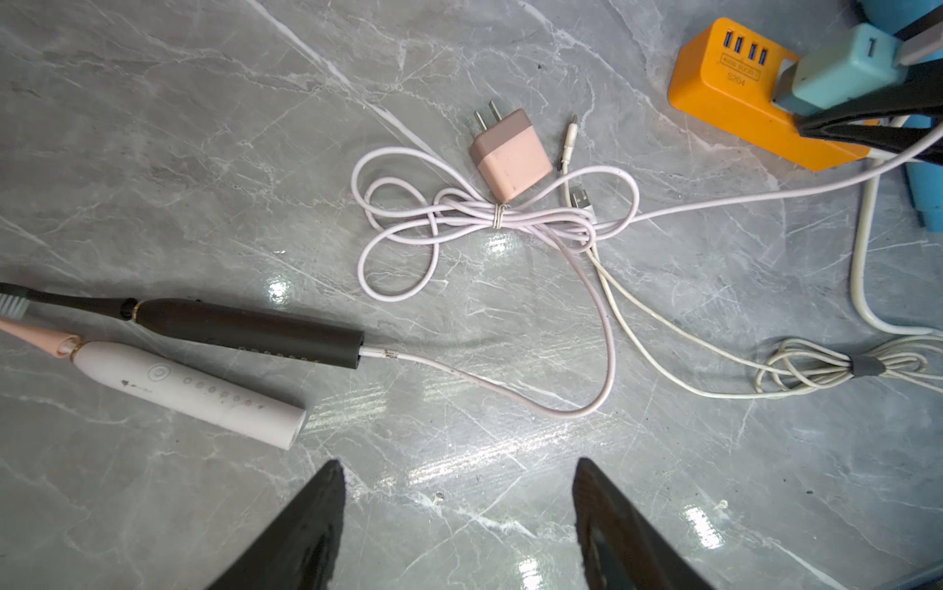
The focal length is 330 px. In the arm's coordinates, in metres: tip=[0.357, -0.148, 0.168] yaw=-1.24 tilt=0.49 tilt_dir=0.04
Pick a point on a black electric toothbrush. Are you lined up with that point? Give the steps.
Black electric toothbrush: pixel (263, 333)
Where the gripper would land: (431, 364)
Error right in the image ≈ -0.107 m
Error up in the image ≈ 0.025 m
Image right, in the arm's axes = (cos(yaw), sin(yaw)) = (cos(-1.24), sin(-1.24)) = (0.325, -0.946)
Image up, in the arm's axes = (-sin(yaw), cos(yaw)) = (0.946, 0.325)
Move = error right · image right + error up · image up = -0.107 · (0.325, -0.946) + 0.025 · (0.946, 0.325) = (-0.011, 0.109) m
Goal = tip + move = (0.357, -0.148) + (-0.011, 0.109) = (0.346, -0.039) m
Length of the move = √((-0.011)² + 0.109²) = 0.110 m
Lined up (within 0.02 m)? 0.110 ≥ 0.02, so no
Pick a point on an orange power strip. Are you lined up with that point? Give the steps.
Orange power strip: pixel (728, 64)
Where the gripper would land: (431, 364)
Error right in the image ≈ 0.213 m
Error up in the image ≈ 0.203 m
Image right, in the arm's axes = (cos(yaw), sin(yaw)) = (cos(-1.24), sin(-1.24)) = (0.325, -0.946)
Image up, in the arm's axes = (-sin(yaw), cos(yaw)) = (0.946, 0.325)
Move = error right · image right + error up · image up = 0.213 · (0.325, -0.946) + 0.203 · (0.946, 0.325) = (0.261, -0.136) m
Goal = tip + move = (0.357, -0.148) + (0.261, -0.136) = (0.618, -0.284) m
Length of the move = √(0.261² + (-0.136)²) = 0.294 m
Lined up (within 0.02 m)? 0.294 ≥ 0.02, so no
